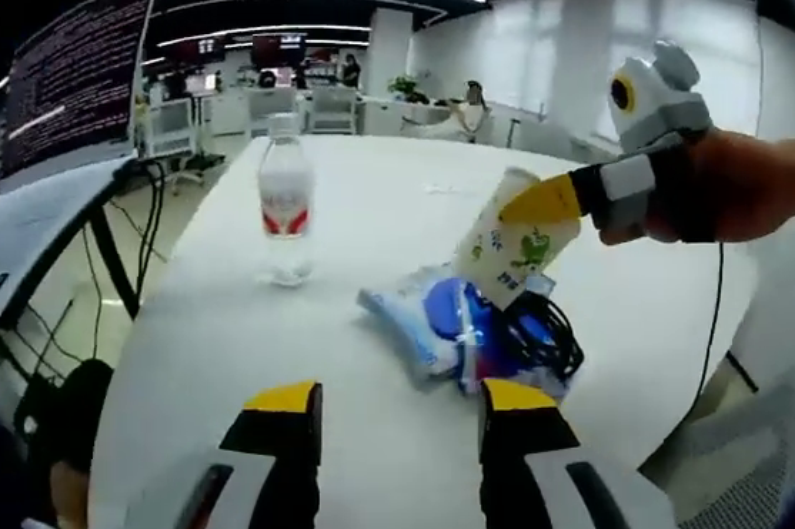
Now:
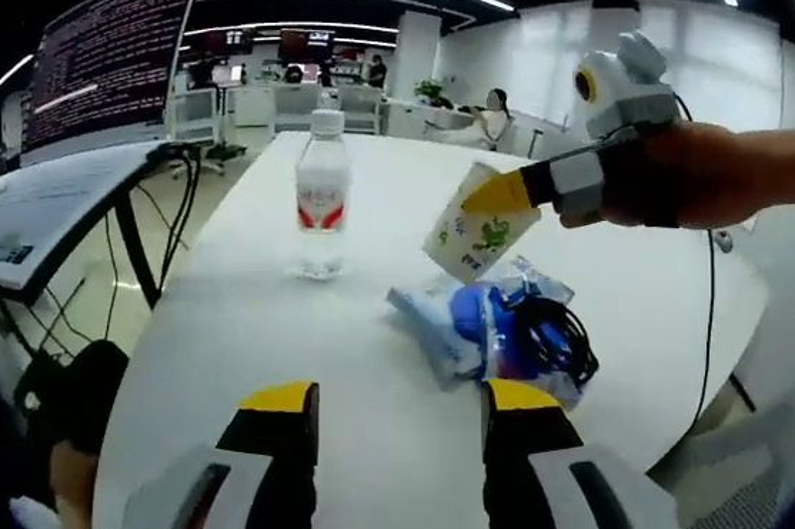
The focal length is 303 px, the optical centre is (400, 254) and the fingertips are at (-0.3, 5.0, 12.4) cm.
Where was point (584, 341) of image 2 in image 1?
[568, 333]
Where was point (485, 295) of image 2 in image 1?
[461, 291]
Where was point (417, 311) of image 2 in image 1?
[388, 312]
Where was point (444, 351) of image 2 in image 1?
[419, 352]
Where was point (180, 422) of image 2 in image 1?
[164, 434]
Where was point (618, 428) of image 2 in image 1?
[615, 422]
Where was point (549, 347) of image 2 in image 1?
[530, 341]
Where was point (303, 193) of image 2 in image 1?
[266, 199]
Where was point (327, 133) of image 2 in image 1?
[282, 136]
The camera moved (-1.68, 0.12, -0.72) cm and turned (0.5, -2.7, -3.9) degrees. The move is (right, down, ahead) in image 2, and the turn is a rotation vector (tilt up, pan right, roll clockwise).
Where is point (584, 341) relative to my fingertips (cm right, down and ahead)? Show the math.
Same point in image 1: (568, 333)
Lens distortion: too large to triangulate
Estimated depth ≈ 27.9 cm
Right of the camera ≈ 20.3 cm
Down from the camera ≈ 9.6 cm
From the fingertips = (right, down, depth) − fingertips = (20.3, 9.6, 27.9) − (-0.3, 5.0, 12.4) = (20.6, 4.6, 15.5) cm
Between the fingers? no
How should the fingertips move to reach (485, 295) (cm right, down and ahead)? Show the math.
Same point in image 1: (461, 291)
Lens distortion: too large to triangulate
Estimated depth ≈ 31.5 cm
Right of the camera ≈ 9.3 cm
Down from the camera ≈ 4.5 cm
From the fingertips = (right, down, depth) − fingertips = (9.3, 4.5, 31.5) − (-0.3, 5.0, 12.4) = (9.6, -0.5, 19.1) cm
Between the fingers? no
